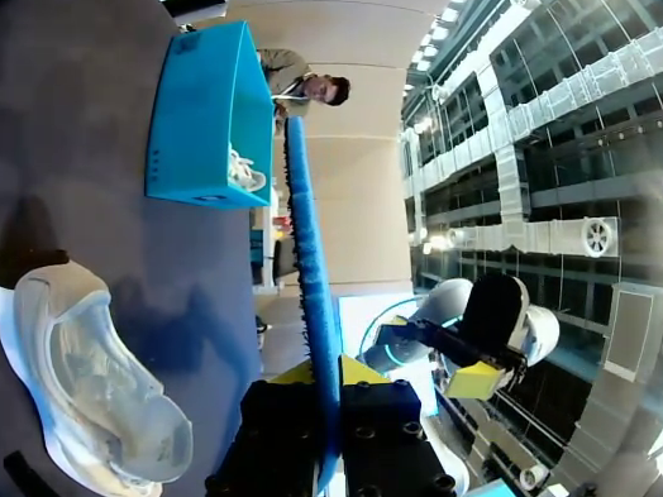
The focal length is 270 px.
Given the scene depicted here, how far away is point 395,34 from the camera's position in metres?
1.543

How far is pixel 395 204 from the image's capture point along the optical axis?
255.6cm

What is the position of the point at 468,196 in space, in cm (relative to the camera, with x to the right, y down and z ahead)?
(321.5, -123.1, 562.3)

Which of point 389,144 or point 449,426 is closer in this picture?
point 389,144

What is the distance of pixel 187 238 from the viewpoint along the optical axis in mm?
479

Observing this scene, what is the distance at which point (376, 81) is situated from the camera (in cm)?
210.0

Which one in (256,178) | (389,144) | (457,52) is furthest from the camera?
(457,52)

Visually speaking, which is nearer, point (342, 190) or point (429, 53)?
point (342, 190)

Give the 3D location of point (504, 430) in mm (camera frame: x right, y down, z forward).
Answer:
(3759, 3960, 3896)

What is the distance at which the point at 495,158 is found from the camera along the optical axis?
440.0 cm

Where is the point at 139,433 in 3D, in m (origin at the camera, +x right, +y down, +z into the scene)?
(-0.172, 0.163, 0.148)

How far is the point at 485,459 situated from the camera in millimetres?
4184

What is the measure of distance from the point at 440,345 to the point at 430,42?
21.830 feet

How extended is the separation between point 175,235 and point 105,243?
0.624 feet

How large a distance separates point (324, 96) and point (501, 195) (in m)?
4.343

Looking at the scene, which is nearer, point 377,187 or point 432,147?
point 377,187

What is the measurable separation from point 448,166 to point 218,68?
21.083 ft

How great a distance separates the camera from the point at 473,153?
4859 mm

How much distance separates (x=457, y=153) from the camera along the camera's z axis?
5.360 m

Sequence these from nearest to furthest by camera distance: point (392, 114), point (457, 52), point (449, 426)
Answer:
point (392, 114) < point (457, 52) < point (449, 426)

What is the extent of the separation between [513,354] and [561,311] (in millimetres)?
5222

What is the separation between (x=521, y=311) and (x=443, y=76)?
6.998 metres

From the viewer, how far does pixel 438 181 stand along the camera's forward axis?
20.529 ft
